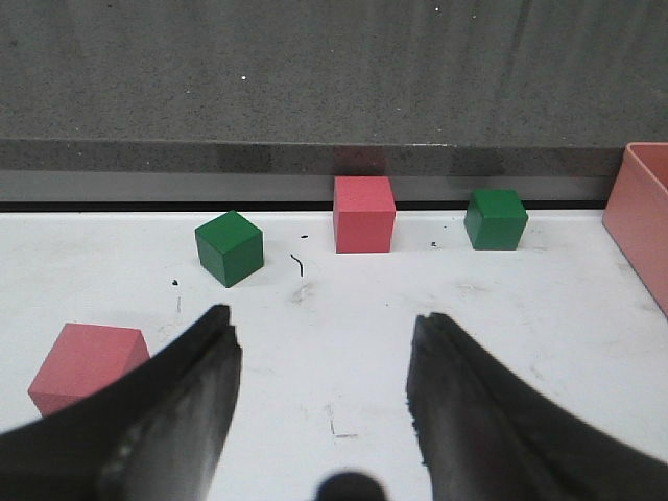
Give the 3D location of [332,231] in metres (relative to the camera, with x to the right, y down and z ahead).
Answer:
(-0.003, 0.004, 0.578)

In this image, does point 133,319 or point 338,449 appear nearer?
point 338,449

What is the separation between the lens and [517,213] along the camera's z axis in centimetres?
54.1

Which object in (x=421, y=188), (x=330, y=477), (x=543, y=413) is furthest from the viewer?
(x=421, y=188)

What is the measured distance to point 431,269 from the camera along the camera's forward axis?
1.776 ft

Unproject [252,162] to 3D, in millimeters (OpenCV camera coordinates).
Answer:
(-89, -70, 554)

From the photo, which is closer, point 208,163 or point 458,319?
point 458,319

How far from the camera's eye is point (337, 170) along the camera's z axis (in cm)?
56.7

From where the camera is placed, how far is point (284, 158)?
0.551 metres

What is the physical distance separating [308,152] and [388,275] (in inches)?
6.11

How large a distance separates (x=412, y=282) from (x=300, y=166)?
174 mm

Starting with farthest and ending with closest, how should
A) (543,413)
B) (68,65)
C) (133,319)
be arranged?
(68,65) > (133,319) > (543,413)

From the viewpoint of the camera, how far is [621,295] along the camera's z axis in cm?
52.6

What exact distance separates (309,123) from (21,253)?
1.078ft

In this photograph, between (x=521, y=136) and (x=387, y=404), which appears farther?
(x=521, y=136)

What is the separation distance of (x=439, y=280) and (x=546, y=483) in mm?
476

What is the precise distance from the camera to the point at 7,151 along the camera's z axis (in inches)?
20.77

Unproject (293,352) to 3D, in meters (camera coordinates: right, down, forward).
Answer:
(-0.036, 0.111, 0.455)

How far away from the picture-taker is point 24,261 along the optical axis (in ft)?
1.714

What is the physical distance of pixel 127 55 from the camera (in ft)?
2.206

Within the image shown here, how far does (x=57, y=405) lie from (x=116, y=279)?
0.550 feet

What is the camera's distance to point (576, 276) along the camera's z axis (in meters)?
0.545

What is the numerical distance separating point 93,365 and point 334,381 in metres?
0.187
